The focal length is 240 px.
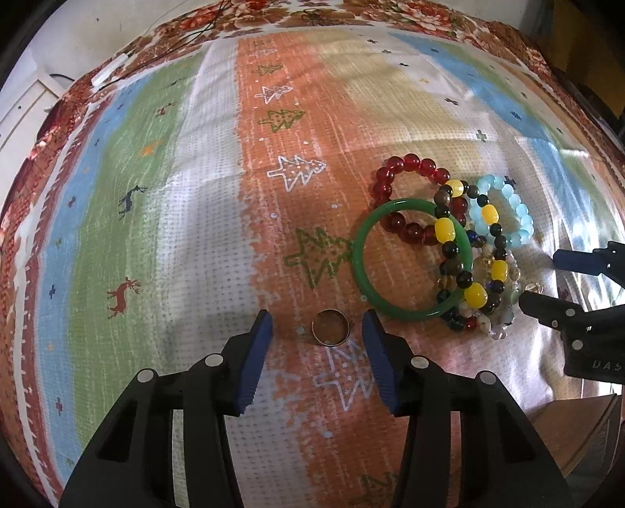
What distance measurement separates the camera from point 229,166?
0.549 ft

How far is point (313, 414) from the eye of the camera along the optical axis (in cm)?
10.2

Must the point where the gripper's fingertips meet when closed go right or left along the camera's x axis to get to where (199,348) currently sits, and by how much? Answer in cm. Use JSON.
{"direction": "left", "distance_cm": 6.4}

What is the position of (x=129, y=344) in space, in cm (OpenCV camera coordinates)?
(-12.0, 5.5, 11.2)

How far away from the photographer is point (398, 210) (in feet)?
0.489

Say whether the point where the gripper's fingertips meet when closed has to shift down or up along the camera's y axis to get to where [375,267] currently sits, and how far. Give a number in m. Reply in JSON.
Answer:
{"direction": "up", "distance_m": 0.029}

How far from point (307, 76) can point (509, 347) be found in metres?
0.324

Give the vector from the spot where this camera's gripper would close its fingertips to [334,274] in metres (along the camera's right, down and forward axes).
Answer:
(0.010, -0.026, 0.003)

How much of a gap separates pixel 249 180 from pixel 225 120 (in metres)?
0.094

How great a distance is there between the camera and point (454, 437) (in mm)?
91

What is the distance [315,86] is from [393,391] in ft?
0.896

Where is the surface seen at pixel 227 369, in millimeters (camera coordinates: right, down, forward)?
(-29, 37, 69)

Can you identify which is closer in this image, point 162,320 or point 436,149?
point 162,320

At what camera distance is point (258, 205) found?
0.152m

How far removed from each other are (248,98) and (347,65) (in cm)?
14.1

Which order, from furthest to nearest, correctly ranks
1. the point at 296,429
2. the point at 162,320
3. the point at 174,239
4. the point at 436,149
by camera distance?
the point at 436,149
the point at 174,239
the point at 162,320
the point at 296,429

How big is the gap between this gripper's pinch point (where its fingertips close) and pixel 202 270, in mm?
73

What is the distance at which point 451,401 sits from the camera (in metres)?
0.057

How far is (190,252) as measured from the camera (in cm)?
13.7

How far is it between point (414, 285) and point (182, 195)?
0.562 ft

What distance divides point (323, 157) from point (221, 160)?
0.081 m

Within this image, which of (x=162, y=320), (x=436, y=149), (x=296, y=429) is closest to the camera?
(x=296, y=429)

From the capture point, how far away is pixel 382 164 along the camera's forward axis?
0.541 ft

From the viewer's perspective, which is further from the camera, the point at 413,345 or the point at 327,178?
the point at 327,178

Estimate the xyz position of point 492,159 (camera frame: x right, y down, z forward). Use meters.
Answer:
(0.165, -0.093, 0.167)

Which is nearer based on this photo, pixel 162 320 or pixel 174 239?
pixel 162 320

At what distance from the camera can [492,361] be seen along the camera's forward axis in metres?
0.107
